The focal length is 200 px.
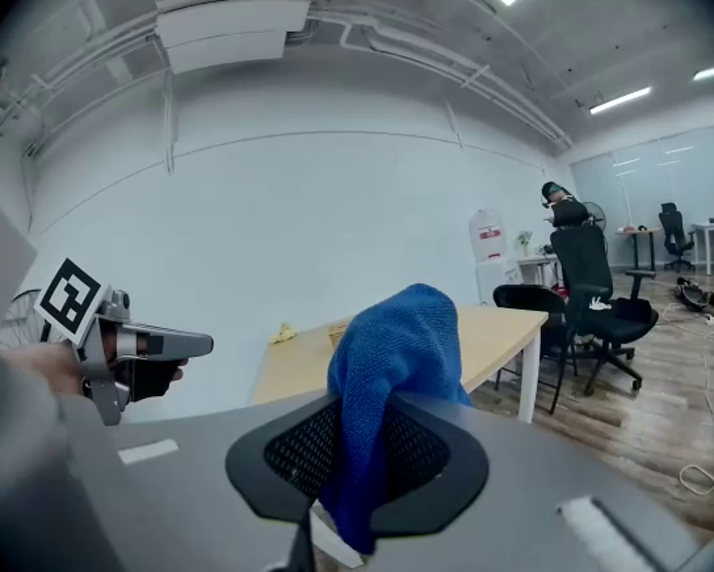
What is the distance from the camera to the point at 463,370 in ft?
1.369

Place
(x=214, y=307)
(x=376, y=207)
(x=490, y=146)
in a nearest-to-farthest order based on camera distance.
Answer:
(x=214, y=307) → (x=376, y=207) → (x=490, y=146)

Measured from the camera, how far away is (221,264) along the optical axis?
108.9 centimetres

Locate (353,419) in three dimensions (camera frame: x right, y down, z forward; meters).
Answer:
(-0.002, 0.066, 0.087)

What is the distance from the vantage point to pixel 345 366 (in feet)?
0.314

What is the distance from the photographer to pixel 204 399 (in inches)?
39.84

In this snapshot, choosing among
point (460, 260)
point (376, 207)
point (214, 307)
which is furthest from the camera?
point (460, 260)

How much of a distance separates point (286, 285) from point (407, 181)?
4.125 ft

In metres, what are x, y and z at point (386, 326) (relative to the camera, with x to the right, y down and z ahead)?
(0.015, 0.021, 0.100)

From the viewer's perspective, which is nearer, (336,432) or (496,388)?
(336,432)

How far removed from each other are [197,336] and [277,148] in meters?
1.490

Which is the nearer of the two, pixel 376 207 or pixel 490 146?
pixel 376 207

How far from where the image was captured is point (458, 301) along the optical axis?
1666mm

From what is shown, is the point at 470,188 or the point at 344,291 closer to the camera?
the point at 344,291

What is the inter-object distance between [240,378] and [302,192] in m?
1.291

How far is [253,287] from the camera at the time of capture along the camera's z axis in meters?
1.153

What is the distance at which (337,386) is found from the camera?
96 mm

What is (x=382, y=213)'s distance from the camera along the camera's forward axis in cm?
144.3

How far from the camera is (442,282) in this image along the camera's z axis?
1.610m

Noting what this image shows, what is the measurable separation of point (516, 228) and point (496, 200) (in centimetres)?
48.1

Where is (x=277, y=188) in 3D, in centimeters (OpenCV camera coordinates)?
(-52.7, -65.0, 120.3)

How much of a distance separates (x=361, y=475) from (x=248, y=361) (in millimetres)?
1308

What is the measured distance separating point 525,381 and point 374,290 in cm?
103.9
